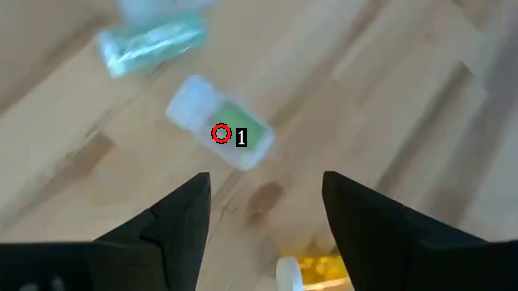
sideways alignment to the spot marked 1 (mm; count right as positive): -25
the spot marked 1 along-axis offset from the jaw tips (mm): 57
